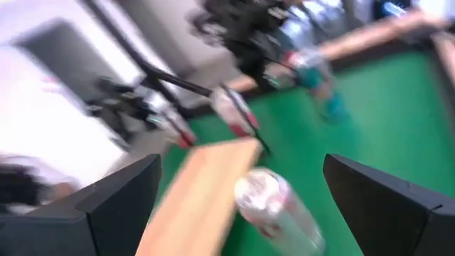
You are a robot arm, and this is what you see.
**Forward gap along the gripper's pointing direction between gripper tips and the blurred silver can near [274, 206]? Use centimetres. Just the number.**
10.5

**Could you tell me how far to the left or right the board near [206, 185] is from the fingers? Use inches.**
2.0 to the left

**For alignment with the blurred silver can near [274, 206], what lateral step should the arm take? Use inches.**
1.5 to the right

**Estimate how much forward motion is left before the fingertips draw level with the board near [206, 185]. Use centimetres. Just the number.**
29.4

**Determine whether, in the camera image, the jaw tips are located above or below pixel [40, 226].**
above

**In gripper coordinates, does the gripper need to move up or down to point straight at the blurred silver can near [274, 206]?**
down

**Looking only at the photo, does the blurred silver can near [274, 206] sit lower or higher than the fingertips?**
lower

